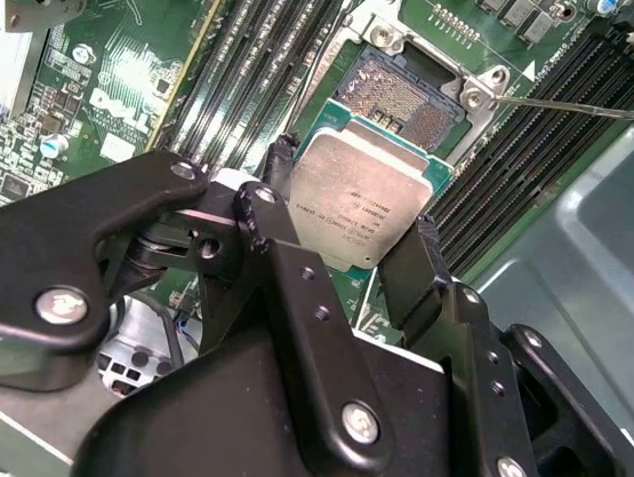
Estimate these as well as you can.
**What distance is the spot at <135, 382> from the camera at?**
Estimated at 27.2 cm.

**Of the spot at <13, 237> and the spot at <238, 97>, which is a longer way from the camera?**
My answer is the spot at <238, 97>.

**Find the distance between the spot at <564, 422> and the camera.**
The depth is 9.8 cm.

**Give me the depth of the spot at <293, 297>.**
The spot at <293, 297> sits about 7.9 cm away.

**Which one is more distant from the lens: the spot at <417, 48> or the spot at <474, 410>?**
The spot at <417, 48> is farther.

